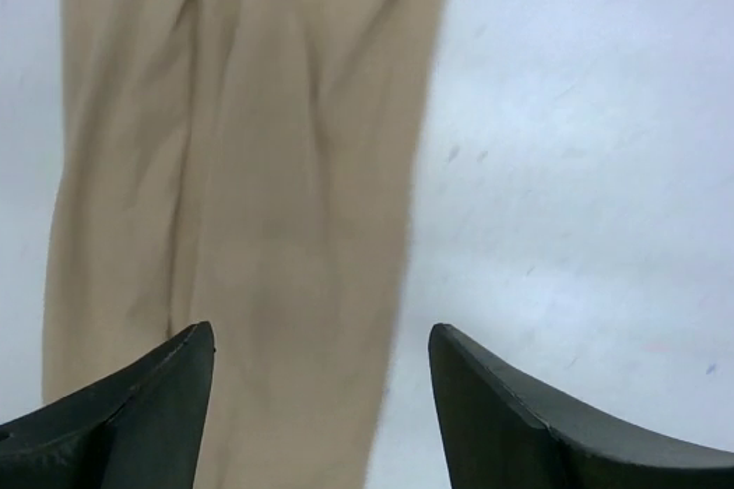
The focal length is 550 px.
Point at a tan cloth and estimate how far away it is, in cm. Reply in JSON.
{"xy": [248, 63], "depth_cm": 29.7}
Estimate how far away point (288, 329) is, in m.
0.32
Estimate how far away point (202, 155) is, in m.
0.31
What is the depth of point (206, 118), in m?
0.31
